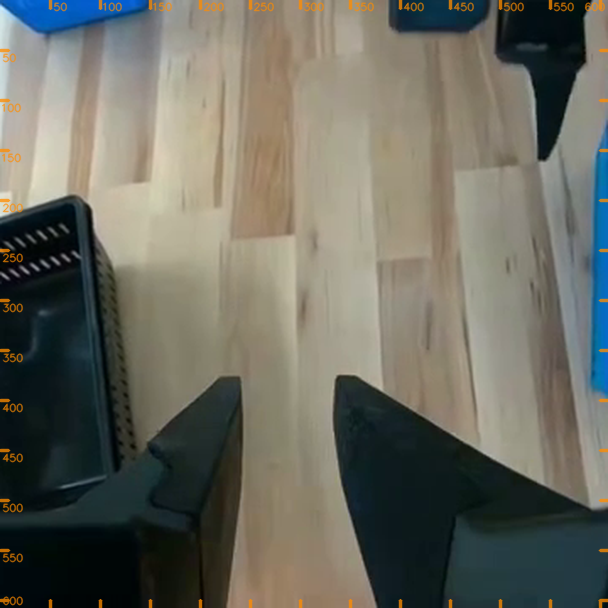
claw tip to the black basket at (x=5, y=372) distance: 25.6 cm.
